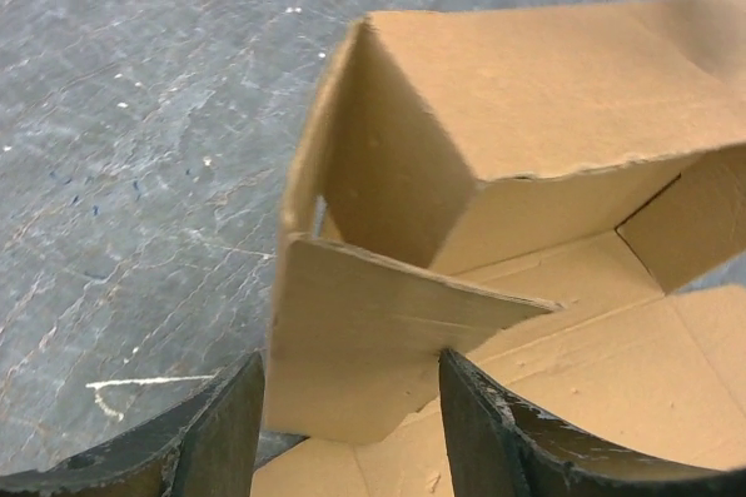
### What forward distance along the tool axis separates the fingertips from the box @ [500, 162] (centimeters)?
Roughly 0.7 cm ahead of the tips.

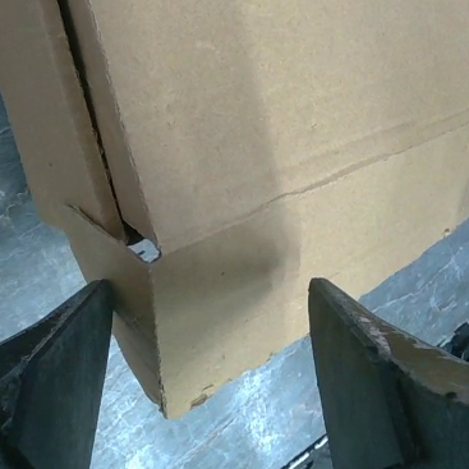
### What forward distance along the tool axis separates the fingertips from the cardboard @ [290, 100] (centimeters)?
Roughly 2.8 cm ahead of the tips.

